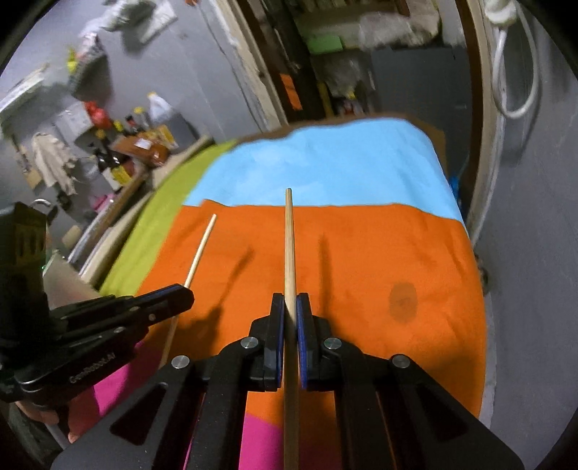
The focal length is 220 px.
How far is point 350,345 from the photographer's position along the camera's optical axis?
0.258ft

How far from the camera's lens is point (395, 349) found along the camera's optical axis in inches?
4.60

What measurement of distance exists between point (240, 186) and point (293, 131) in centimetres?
15.3

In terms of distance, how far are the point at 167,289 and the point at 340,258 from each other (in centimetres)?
13.8

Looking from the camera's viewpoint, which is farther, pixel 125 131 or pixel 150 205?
pixel 125 131

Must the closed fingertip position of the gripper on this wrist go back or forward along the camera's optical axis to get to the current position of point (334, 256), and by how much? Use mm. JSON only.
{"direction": "forward", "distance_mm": 51}

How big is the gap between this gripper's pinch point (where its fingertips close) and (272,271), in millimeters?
65

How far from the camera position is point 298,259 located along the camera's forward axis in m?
0.191

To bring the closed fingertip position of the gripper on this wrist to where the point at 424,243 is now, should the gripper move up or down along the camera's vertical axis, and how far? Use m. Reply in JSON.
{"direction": "up", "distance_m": 0.035}

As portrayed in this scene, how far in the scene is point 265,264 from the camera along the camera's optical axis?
0.200 metres

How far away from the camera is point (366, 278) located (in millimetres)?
157

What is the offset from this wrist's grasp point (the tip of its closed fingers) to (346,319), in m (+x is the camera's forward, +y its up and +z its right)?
(0.014, -0.017, 0.040)

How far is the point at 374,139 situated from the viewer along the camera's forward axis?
10.03 inches

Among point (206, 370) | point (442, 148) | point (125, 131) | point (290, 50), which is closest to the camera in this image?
point (206, 370)

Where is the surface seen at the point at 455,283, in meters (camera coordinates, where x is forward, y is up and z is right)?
(0.124, -0.030, 0.122)

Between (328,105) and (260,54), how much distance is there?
1.053 meters

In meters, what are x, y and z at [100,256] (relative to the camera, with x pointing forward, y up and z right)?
(0.373, -0.035, -0.424)

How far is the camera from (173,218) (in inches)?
12.09

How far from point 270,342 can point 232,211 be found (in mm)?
211

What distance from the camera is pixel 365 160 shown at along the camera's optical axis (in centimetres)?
23.5

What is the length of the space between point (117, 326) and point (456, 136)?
1.220 meters

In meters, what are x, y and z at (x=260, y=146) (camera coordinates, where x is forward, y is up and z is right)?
(0.349, 0.160, -0.045)

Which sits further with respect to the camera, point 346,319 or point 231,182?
point 231,182

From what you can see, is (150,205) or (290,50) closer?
(150,205)

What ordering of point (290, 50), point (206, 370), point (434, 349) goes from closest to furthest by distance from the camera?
1. point (206, 370)
2. point (434, 349)
3. point (290, 50)

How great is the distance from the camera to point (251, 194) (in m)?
0.276

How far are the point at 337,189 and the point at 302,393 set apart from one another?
19.0 cm
